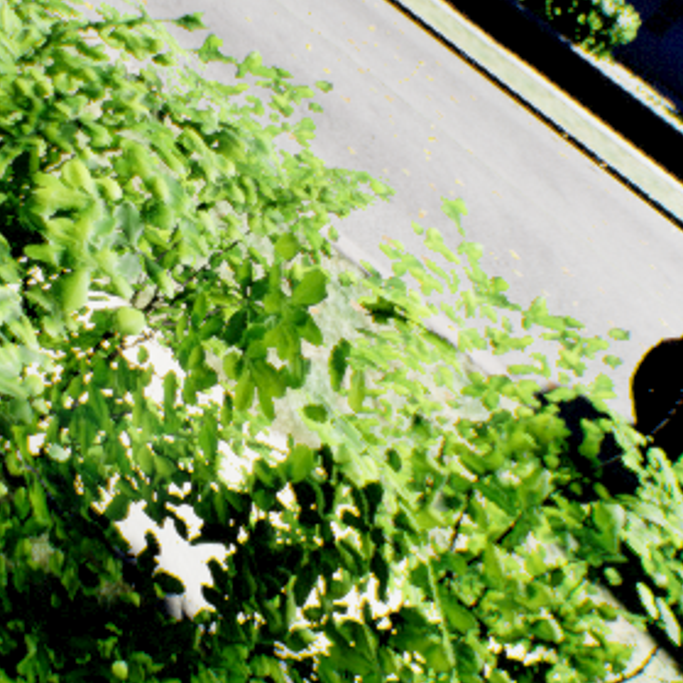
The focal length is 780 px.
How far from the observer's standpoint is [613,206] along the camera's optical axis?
39.0ft

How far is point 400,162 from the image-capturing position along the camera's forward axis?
773 centimetres

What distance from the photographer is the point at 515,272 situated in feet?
24.7

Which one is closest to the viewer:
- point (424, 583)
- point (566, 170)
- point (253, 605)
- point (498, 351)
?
point (424, 583)

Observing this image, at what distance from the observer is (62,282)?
95 centimetres

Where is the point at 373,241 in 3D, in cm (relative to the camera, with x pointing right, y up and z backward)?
(21, 79, -615)

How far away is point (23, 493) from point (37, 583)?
1212mm

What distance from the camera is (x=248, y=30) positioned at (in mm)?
7726

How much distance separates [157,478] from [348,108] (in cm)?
718

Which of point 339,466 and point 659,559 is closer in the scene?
point 339,466

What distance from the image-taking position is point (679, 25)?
33125mm

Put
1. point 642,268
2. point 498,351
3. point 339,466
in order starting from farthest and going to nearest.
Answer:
point 642,268, point 498,351, point 339,466

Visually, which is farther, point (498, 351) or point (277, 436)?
point (277, 436)

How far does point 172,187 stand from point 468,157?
8.53 metres

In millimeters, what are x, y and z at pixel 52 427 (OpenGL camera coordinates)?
(-511, -152, -1330)

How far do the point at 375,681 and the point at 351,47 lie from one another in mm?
9313

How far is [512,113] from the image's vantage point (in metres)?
12.4

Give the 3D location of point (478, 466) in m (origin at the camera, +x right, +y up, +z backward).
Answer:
(0.19, -0.18, -1.26)

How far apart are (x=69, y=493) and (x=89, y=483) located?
7cm

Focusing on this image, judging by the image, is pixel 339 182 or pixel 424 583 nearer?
pixel 424 583

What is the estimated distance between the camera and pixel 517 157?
10.6 m

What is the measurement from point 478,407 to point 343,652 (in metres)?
3.99

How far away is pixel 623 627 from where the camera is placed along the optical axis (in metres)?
4.53
